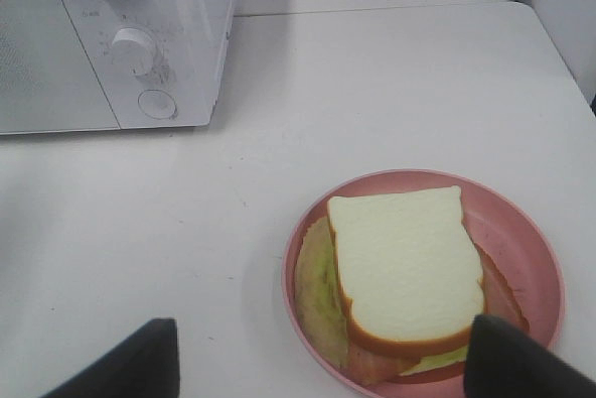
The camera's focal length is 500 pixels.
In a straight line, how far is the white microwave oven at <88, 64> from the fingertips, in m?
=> 0.439 m
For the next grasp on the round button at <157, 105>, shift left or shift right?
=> left
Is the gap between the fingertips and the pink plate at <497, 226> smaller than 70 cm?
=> yes
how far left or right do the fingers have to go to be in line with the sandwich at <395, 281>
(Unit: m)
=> 0.055 m right
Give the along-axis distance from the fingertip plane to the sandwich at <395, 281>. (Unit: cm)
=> 21.0 cm
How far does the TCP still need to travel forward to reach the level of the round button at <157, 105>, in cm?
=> 40.8 cm
